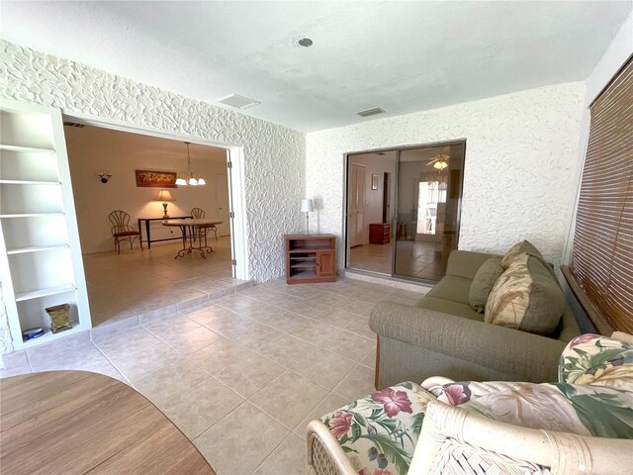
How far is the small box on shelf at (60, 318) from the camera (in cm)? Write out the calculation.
Edges: (57, 305), (64, 331)
True size: about 24.2 cm
Apparent size = sqrt((64 - 57)^2 + (331 - 305)^2) = 27 px
Focal length: about 260 px
Distance = focal length * true size / apparent size = 260 * 24.2 / 27 = 233.0 cm
